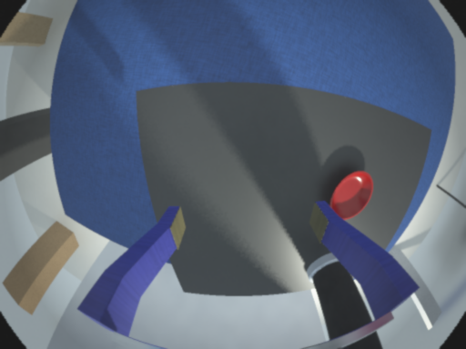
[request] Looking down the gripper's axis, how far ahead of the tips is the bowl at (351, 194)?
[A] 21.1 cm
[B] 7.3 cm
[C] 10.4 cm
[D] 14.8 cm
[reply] [B] 7.3 cm
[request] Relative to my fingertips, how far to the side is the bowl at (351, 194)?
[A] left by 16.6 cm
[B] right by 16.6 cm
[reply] [B] right by 16.6 cm
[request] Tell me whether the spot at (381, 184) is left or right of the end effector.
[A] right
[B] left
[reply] [A] right
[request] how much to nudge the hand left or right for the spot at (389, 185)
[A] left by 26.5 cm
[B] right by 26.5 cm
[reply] [B] right by 26.5 cm
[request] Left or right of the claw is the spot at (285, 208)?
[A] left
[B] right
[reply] [B] right
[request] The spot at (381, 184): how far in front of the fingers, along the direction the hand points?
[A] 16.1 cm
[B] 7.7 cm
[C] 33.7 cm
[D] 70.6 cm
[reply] [B] 7.7 cm
